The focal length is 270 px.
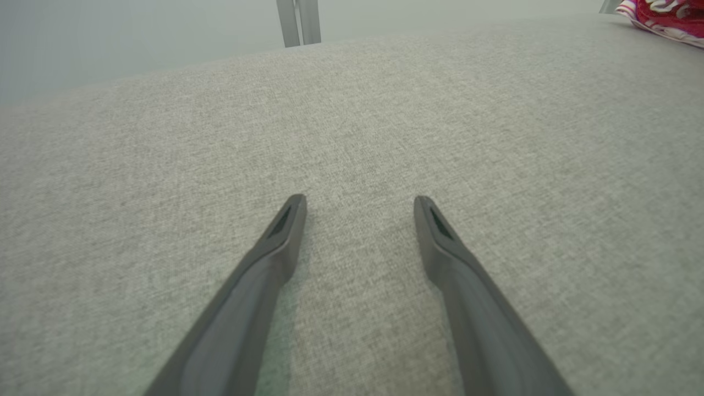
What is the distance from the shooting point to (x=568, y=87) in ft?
0.59

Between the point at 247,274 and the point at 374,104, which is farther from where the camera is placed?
the point at 374,104

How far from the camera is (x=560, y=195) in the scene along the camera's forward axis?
0.371ft

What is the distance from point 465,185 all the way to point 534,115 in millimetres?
81

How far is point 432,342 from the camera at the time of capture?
3.03 inches

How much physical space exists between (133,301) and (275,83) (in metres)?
0.16

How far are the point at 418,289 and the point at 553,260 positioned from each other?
0.166ft

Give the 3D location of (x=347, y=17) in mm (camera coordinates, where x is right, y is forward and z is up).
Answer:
(-8, 563, 363)

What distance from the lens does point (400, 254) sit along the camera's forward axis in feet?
0.31

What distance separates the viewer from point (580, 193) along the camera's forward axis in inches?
4.49

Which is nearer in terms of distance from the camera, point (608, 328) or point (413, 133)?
point (608, 328)

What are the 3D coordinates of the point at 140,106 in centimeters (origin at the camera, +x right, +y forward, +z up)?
(-14.3, 17.7, 5.5)

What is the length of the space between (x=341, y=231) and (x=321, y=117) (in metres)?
0.08

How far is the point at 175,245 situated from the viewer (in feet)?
0.33

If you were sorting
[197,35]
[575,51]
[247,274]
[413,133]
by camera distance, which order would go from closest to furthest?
[247,274], [413,133], [575,51], [197,35]

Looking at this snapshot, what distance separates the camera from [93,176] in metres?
0.13

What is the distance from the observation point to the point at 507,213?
0.11 m

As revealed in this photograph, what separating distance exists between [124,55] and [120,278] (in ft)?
1.88

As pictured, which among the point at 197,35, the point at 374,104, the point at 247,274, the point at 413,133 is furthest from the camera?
the point at 197,35

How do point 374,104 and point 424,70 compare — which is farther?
point 424,70

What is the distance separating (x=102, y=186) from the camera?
0.12 m

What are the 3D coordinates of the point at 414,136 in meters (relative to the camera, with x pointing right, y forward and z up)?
(0.034, 0.143, 0.028)

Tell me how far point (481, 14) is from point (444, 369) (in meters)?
0.83
